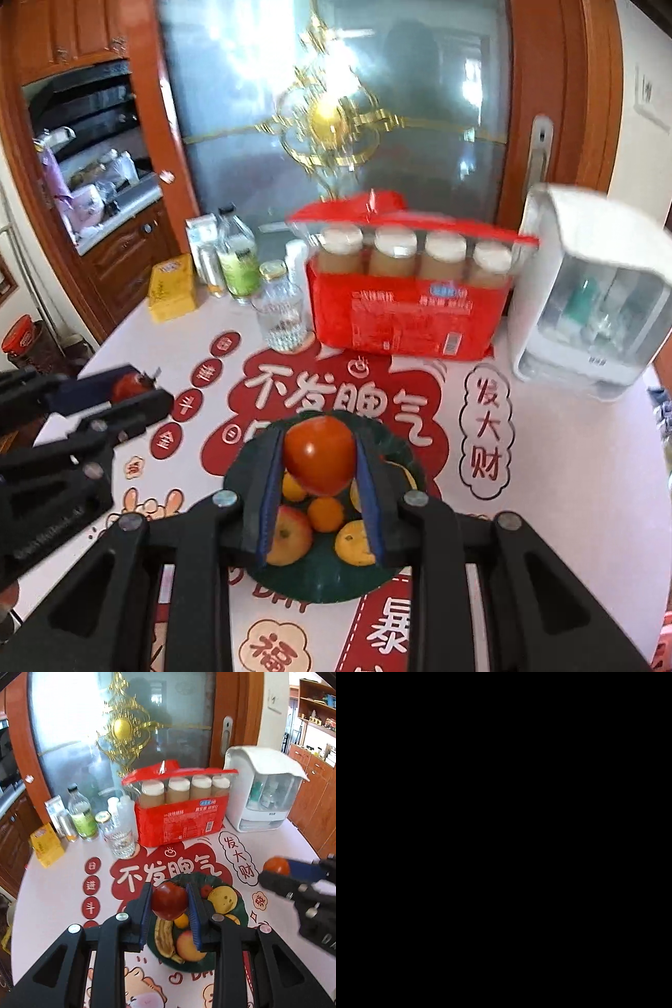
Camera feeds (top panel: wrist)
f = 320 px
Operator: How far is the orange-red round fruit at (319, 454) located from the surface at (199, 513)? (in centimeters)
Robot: roughly 4.6 cm
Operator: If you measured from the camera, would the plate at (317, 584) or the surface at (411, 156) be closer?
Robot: The plate at (317, 584) sits closer.
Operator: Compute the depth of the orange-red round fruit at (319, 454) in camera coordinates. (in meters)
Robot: That's 0.101 m.
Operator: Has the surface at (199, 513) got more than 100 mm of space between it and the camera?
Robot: Nope
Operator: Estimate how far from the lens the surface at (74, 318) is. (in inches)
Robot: That's 44.1 in.
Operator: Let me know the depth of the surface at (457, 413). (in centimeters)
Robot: That's 41.3 cm.
